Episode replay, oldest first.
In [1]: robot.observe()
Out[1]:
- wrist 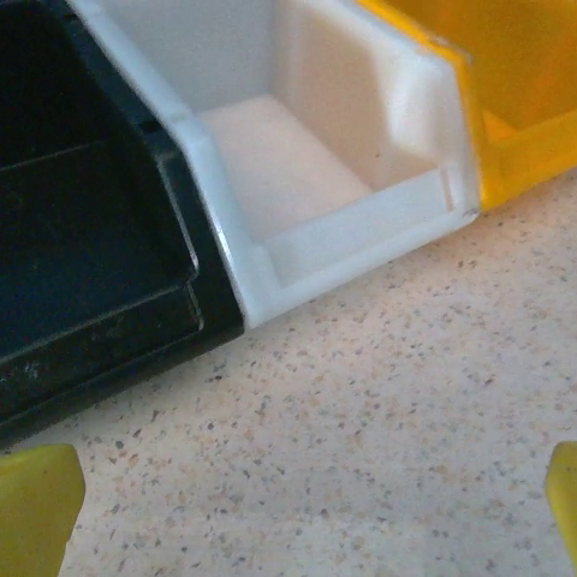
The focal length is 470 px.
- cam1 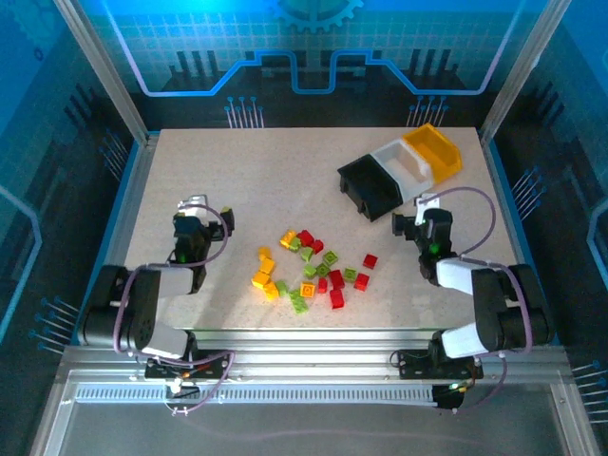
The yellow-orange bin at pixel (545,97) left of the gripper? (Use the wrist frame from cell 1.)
nope
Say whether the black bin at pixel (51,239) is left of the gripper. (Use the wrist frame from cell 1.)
yep
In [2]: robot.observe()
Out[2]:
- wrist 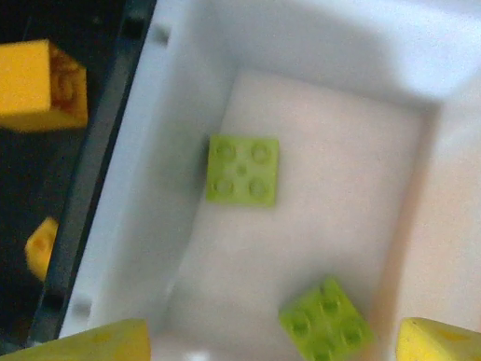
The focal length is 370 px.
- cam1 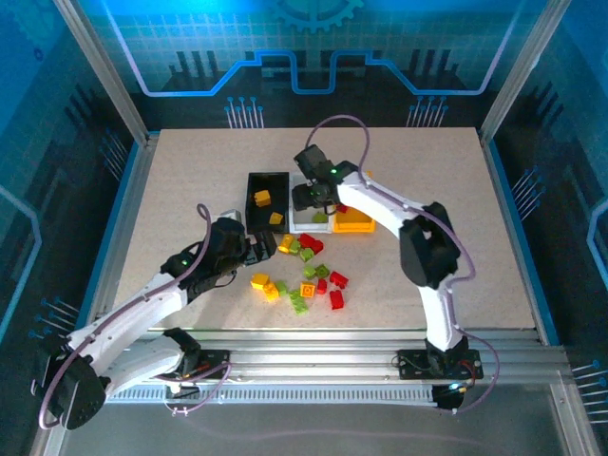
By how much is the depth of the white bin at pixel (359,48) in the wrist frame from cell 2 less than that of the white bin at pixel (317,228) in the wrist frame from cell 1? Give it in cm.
4
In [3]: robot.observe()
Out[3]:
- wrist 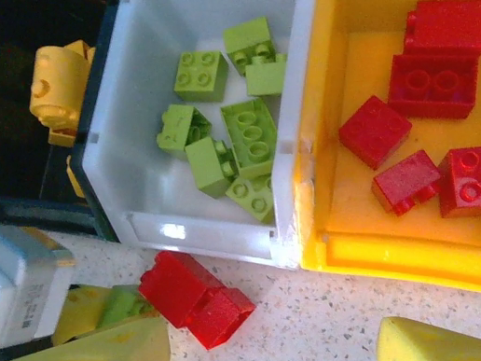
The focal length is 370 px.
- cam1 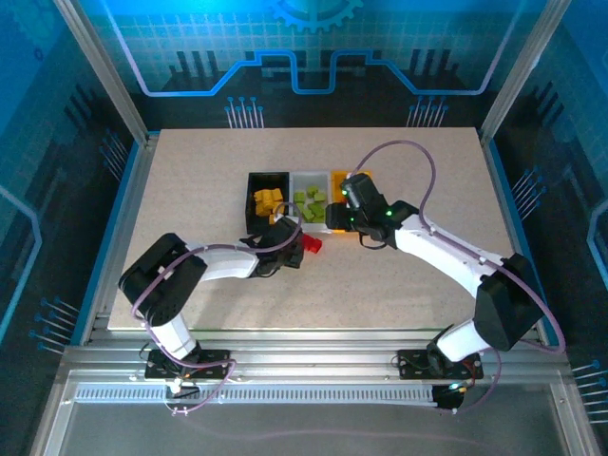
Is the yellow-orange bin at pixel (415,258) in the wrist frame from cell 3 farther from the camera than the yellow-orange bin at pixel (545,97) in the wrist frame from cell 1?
nope
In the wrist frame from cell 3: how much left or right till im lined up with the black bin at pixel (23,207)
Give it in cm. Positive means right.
-17
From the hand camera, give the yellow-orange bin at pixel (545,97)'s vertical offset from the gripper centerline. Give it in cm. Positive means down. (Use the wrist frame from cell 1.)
-5
